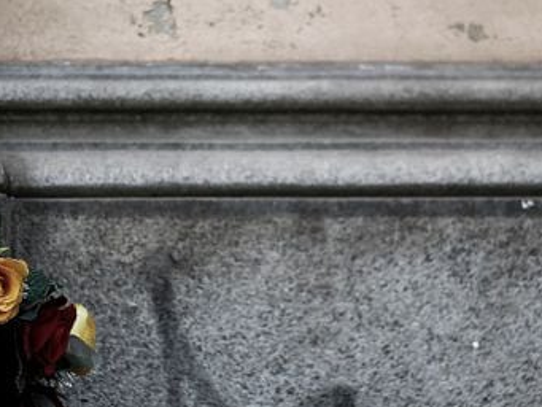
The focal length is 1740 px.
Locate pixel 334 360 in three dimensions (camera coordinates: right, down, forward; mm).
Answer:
(154, 379, 4219)

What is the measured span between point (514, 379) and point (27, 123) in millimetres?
1353

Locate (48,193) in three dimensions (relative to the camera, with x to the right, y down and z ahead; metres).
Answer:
(-0.54, -0.03, 4.22)

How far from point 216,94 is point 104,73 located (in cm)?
29

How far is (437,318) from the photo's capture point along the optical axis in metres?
4.25

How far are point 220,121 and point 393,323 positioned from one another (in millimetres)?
659

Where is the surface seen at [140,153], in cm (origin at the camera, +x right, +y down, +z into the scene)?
(-32, -12, 427)

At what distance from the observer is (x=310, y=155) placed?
4.28 m

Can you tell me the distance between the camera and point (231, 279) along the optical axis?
13.8ft

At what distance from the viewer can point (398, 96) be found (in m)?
4.32

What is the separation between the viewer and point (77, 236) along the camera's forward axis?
166 inches

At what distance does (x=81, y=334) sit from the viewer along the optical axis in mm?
3529

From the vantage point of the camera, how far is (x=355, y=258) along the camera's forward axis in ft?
13.9

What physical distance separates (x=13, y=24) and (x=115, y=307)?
78 centimetres

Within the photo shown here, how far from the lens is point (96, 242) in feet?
13.8

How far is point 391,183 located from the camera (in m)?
4.25

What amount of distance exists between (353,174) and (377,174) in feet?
0.19

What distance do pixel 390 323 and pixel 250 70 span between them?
73cm
